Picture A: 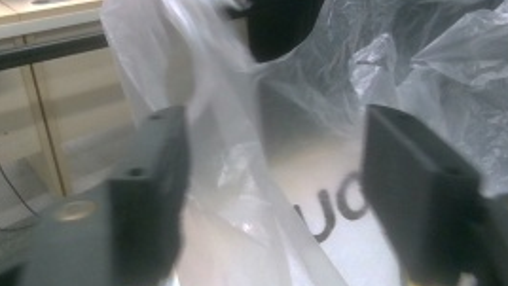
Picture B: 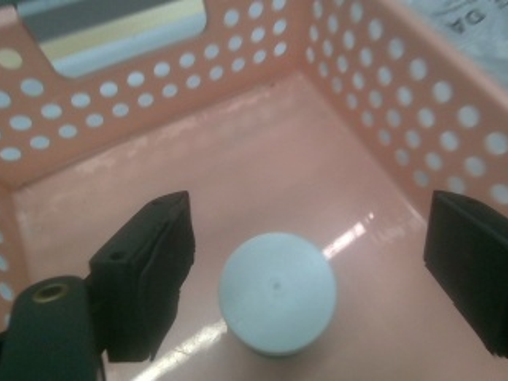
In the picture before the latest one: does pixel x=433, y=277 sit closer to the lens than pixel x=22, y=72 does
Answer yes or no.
yes
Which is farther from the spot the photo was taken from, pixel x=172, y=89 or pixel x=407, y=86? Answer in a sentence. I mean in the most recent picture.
Pixel x=172, y=89 is further away.
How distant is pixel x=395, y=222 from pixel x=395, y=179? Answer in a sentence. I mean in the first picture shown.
It's about 10mm.
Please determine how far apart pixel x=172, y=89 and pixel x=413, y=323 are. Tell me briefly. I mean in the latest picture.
About 183mm.
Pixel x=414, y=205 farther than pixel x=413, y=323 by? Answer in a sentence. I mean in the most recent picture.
It's 24mm deeper.
